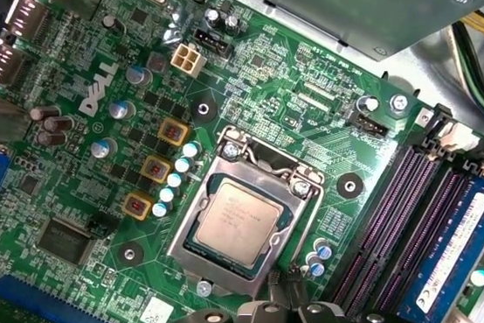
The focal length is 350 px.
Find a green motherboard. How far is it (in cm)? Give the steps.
Position in the image: (271, 83)
Edge pixels: (93, 315), (254, 11)
Size in the image = sqrt((254 - 93)^2 + (315 - 11)^2) = 344 px
Real size ≈ 15.9 cm
Distance from the camera = focal length * real size / size in the image = 350 * 15.9 / 344 = 16.2 cm
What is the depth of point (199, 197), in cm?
15.3
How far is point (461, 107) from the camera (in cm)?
16.6
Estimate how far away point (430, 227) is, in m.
0.154
